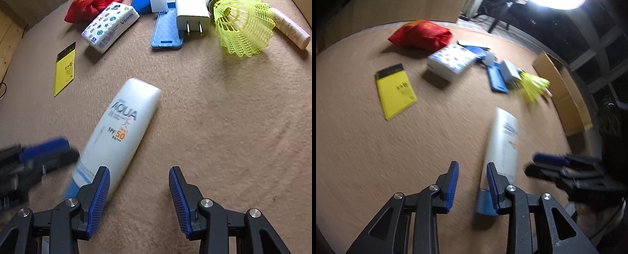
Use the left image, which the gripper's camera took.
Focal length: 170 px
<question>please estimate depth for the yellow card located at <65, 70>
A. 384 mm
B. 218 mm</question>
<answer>B.</answer>
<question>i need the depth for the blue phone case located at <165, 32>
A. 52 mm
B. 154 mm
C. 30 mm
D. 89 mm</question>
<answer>B.</answer>
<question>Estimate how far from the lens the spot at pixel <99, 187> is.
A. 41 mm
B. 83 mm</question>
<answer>B.</answer>
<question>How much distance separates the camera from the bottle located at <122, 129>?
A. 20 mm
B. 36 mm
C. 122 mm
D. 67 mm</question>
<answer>C.</answer>
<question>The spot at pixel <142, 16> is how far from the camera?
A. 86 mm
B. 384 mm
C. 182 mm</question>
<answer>C.</answer>
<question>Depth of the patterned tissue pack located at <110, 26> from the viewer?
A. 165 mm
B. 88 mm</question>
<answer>A.</answer>
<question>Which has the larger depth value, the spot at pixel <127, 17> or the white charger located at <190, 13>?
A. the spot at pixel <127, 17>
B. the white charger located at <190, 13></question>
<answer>A.</answer>
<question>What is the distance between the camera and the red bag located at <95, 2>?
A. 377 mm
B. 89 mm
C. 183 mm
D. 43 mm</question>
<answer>C.</answer>
